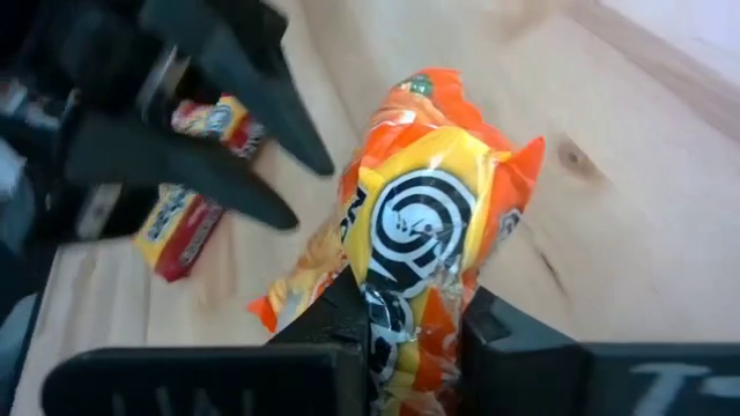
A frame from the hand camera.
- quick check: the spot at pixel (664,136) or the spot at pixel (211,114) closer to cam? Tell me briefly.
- The spot at pixel (664,136), I think.
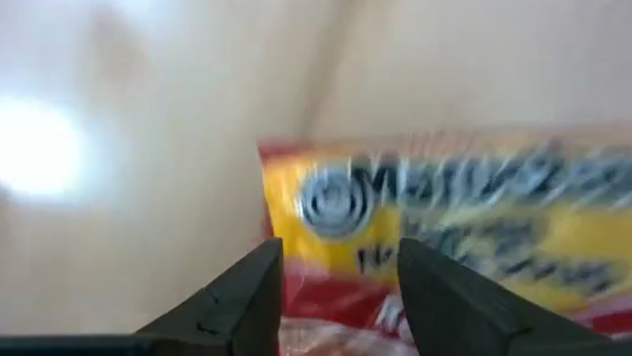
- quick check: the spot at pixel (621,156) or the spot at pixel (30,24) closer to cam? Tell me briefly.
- The spot at pixel (621,156), I think.
